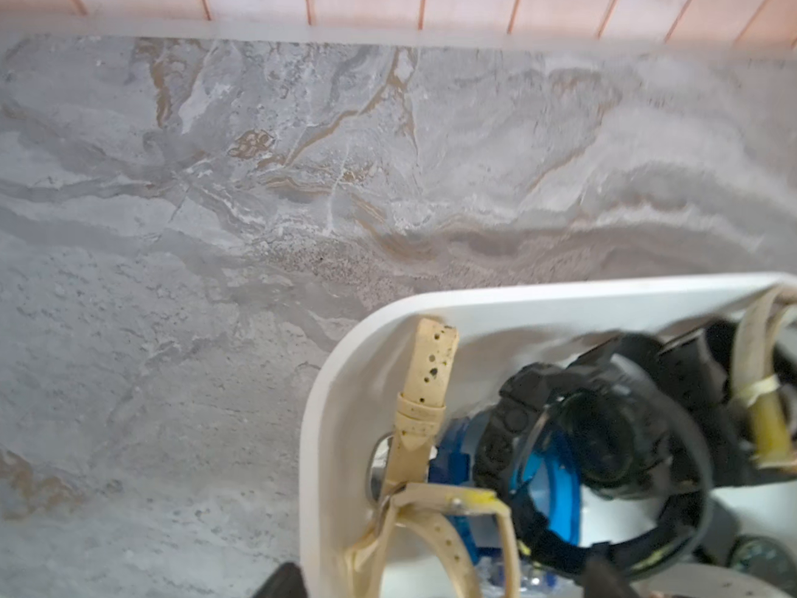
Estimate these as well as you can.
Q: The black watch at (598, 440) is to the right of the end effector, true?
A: yep
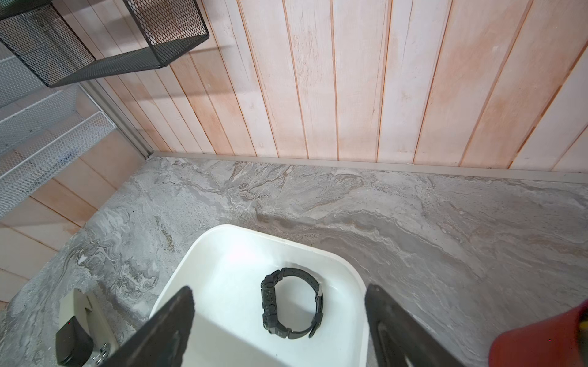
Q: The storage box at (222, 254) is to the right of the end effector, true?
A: nope
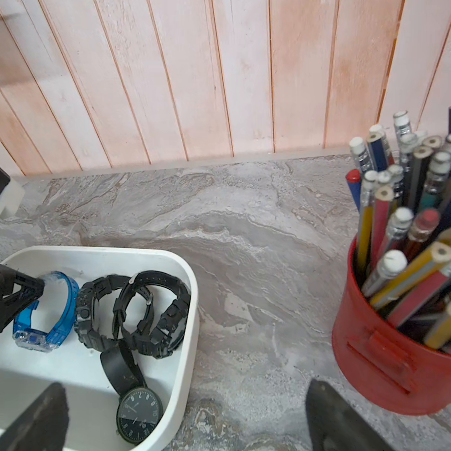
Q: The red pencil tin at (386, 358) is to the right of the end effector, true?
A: yep
